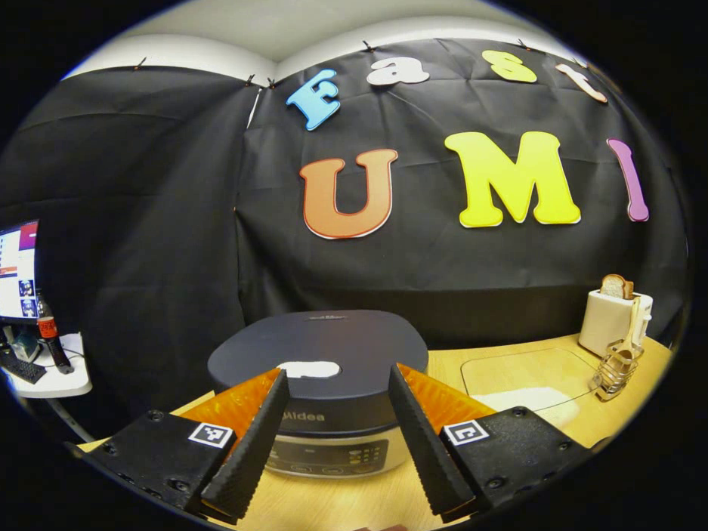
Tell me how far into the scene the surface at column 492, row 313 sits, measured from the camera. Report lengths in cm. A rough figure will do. 47
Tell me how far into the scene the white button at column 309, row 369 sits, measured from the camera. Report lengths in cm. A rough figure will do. 16
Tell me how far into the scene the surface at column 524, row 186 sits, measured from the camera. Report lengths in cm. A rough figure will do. 40
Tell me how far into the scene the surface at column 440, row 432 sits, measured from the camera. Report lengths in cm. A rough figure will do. 7
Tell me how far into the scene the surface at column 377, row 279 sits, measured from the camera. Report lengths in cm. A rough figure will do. 55
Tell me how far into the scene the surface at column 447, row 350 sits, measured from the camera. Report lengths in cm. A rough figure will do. 51
